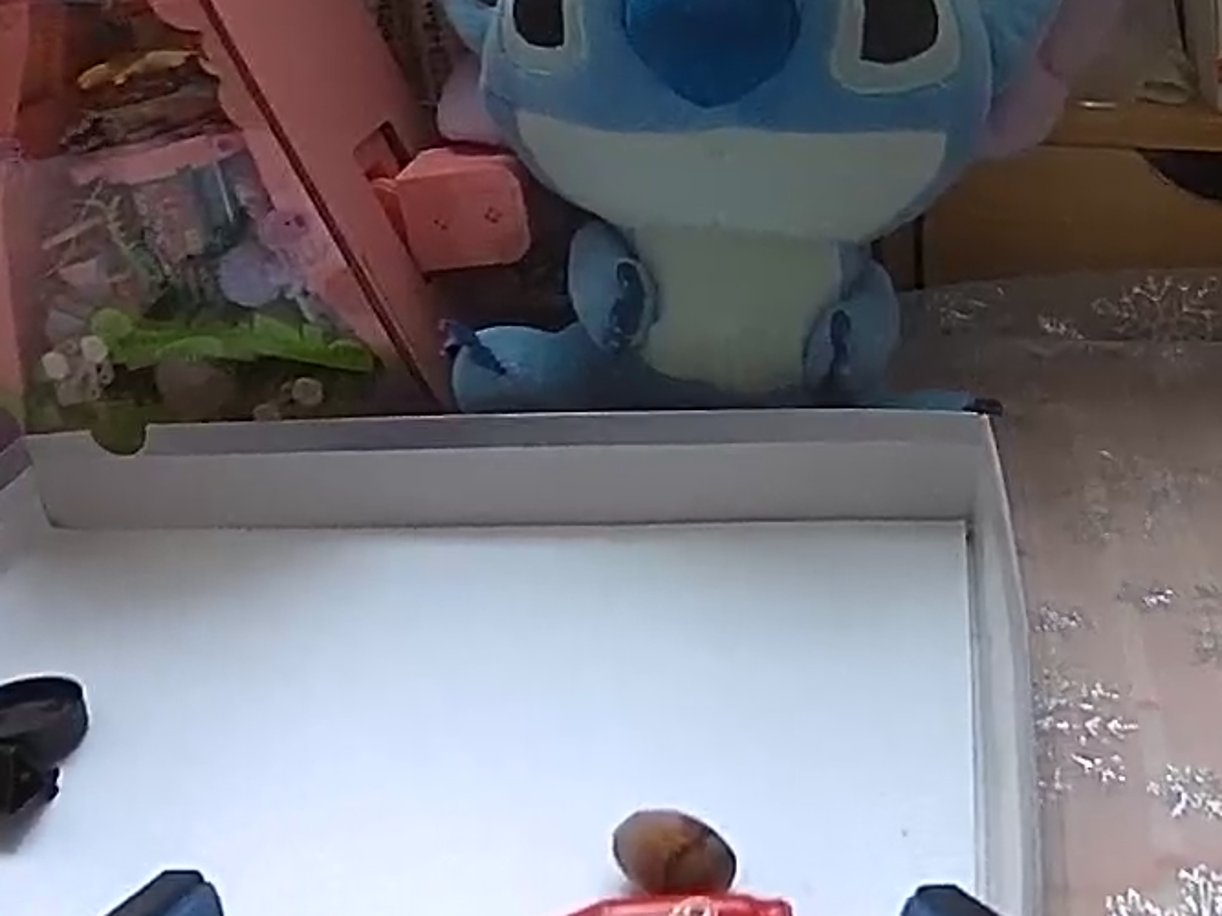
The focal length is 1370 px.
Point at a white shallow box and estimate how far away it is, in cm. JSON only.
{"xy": [381, 669], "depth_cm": 34.0}
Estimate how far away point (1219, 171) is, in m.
0.431
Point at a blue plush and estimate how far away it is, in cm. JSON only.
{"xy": [737, 50], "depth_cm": 33.8}
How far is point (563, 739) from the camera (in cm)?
30.8
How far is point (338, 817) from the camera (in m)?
0.293
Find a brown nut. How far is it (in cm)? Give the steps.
Pixel: (665, 852)
Edge pixels: (614, 852), (733, 852)
Apparent span = 733 - 614 = 119 px
Real span ≈ 2.3 cm
Distance from the camera = focal length × real span / apparent span = 1370 × 2.3 / 119 = 26.5 cm
